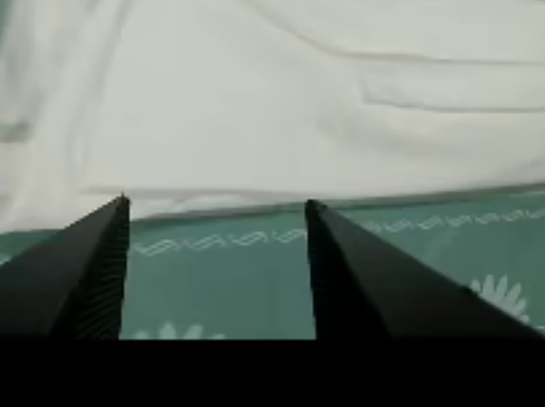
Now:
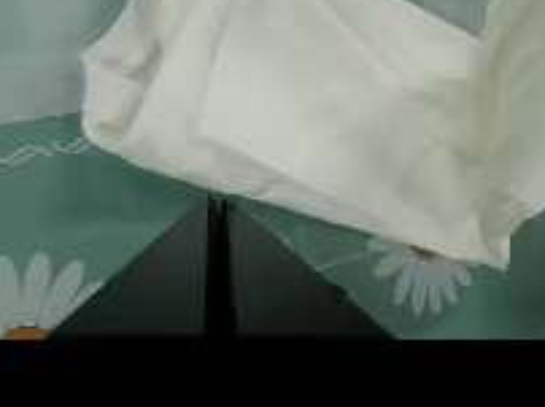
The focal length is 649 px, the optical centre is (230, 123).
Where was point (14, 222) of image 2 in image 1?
[208, 299]
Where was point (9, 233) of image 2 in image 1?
[203, 307]
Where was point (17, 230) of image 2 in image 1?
[209, 306]
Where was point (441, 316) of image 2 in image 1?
out of view
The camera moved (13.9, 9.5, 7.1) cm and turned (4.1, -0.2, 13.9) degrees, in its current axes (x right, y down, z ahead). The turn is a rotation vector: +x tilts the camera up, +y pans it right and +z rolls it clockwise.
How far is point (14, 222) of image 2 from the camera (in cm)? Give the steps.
Same point in image 1: (208, 299)
Lens distortion: small
Without the rotation = (208, 299) rotated by (-4.1, 0.2, -13.9) degrees = (259, 349)
Parallax in x = 259 - 14 = 245 px
Pixels from centre = 259 - 230 = 29 px
Depth = (focal length * move right - pixels from centre * move ahead) / parallax = (649 * 13.9 - 29 * 7.1) / 245 = (9021.1 - 205.9) / 245 = 8815.2 / 245 = 36.0 cm
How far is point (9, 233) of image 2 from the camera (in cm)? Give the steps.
Same point in image 1: (203, 307)
Lens distortion: small
Without the rotation = (203, 307) rotated by (-4.1, 0.2, -13.9) degrees = (256, 359)
Parallax in x = 256 - 9 = 247 px
Pixels from centre = 256 - 230 = 26 px
Depth = (focal length * move right - pixels from centre * move ahead) / parallax = (649 * 13.9 - 26 * 7.1) / 247 = (9021.1 - 184.6) / 247 = 8836.5 / 247 = 35.8 cm
